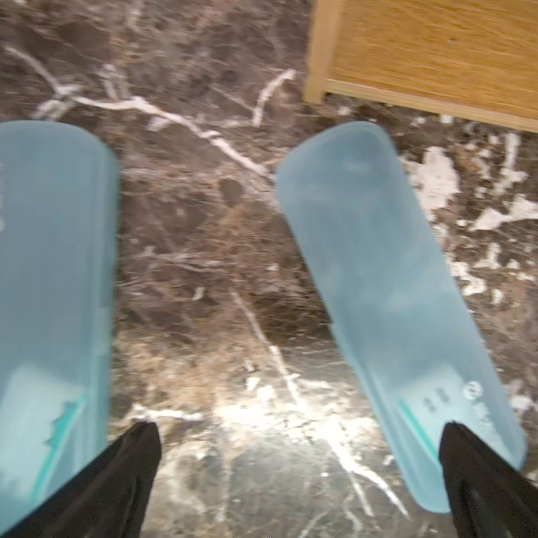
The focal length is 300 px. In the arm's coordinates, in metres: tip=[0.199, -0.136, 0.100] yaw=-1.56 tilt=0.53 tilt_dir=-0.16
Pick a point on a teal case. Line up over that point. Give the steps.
Teal case: at (43, 174)
Where the gripper would land: (284, 364)
Offset right in the image ≈ -0.134 m
Offset up in the image ≈ 0.103 m
Image right, in the arm's axes = (cos(yaw), sin(yaw)) = (cos(-1.56), sin(-1.56)) = (0.011, -1.000)
Image up, in the arm's axes = (-sin(yaw), cos(yaw)) = (1.000, 0.011)
Move = offset right * image right + offset up * image up = -0.134 * (0.011, -1.000) + 0.103 * (1.000, 0.011) = (0.102, 0.135) m
Goal = tip + move = (0.199, -0.136) + (0.102, 0.135) = (0.301, -0.001) m
Distance to move = sqrt(0.102^2 + 0.135^2) = 0.169 m
Lined up before the move (within 0.02 m)? 0.169 >= 0.02, so no
